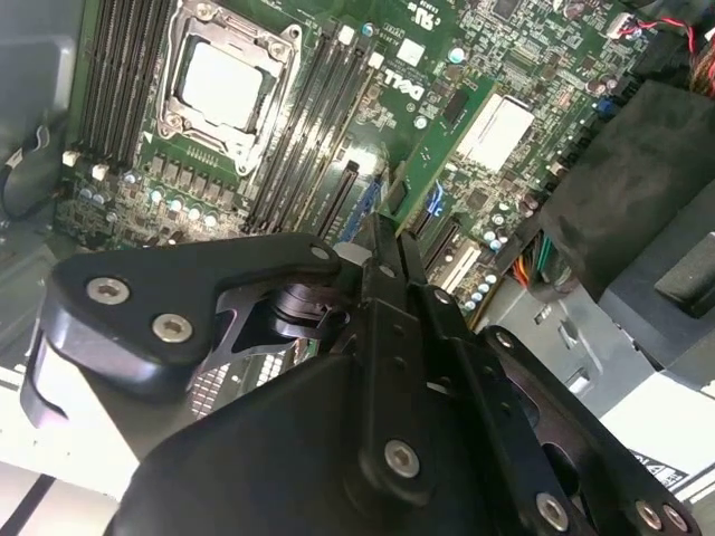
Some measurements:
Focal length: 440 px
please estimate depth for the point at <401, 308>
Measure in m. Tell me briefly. In camera coordinates, the point at <401, 308> has a depth of 0.120 m.
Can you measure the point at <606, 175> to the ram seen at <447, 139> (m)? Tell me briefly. The distance separating the point at <606, 175> and the ram seen at <447, 139> is roughly 0.122 m.
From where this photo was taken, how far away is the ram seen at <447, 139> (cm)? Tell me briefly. The depth of the ram seen at <447, 139> is 16.5 cm.
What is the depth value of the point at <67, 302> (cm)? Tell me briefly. The distance from the camera to the point at <67, 302> is 6.9 cm.
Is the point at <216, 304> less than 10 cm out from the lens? yes
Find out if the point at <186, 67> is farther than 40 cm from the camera no
